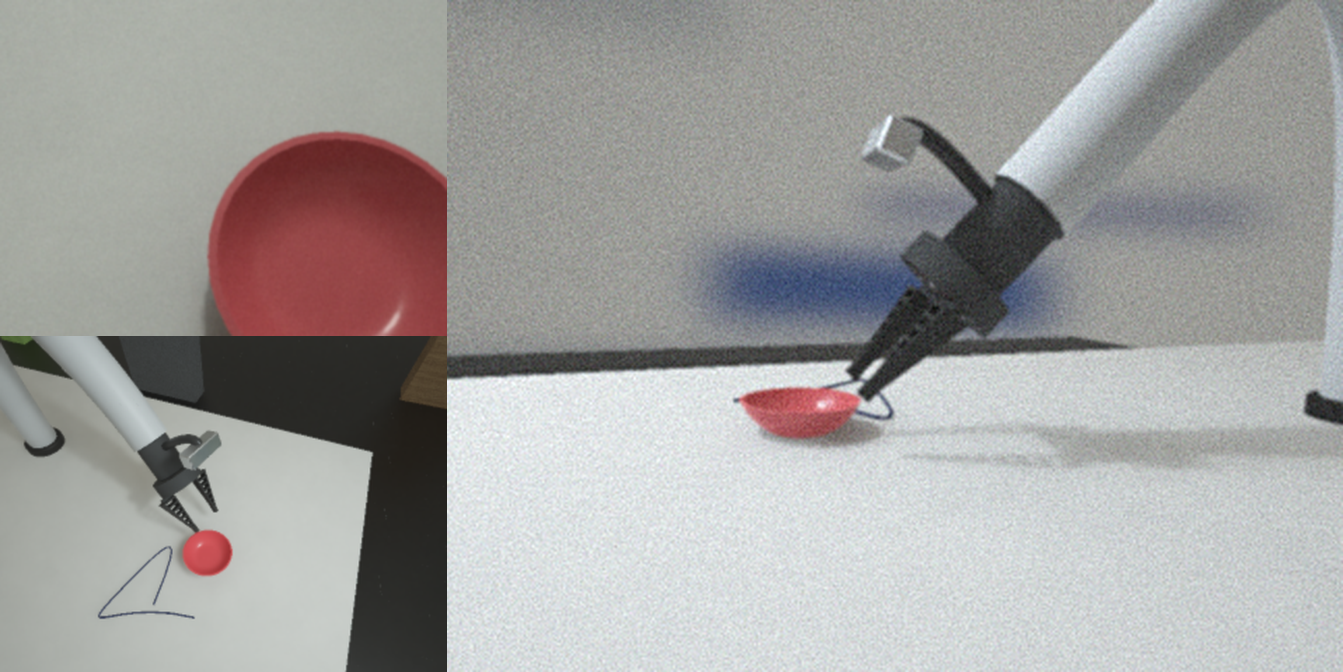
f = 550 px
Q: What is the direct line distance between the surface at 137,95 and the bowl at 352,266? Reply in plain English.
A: Roughly 11 centimetres.
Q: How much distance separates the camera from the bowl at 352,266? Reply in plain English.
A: Maybe 20 centimetres.
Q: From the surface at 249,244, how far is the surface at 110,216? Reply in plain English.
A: roughly 5 centimetres
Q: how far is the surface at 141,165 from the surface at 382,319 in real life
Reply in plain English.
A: Looks like 10 centimetres.
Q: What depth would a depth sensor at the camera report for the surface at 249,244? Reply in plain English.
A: It's about 19 centimetres away.
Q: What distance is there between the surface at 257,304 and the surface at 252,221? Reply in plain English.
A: approx 3 centimetres
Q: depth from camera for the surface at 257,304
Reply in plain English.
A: Somewhere near 19 centimetres.
